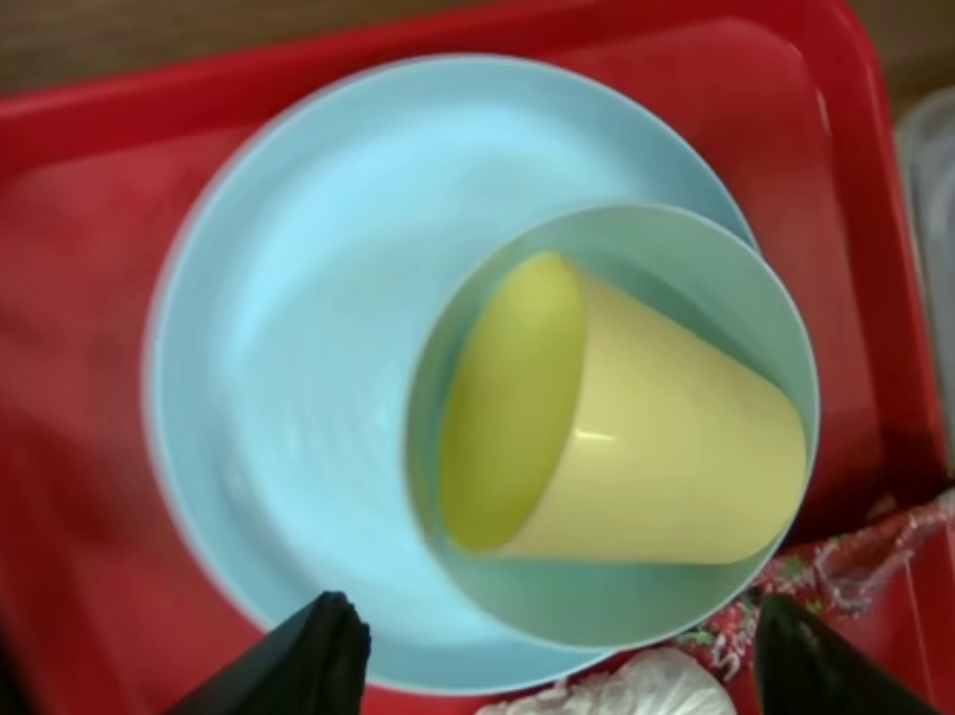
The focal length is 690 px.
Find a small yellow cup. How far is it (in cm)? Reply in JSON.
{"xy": [624, 444], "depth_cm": 15.2}
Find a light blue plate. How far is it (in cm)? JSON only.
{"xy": [455, 147], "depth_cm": 20.2}
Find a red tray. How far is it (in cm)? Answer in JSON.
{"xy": [39, 192], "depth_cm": 17.9}
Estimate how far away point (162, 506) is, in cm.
19.6
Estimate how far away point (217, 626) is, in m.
0.20
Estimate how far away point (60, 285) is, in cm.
18.3
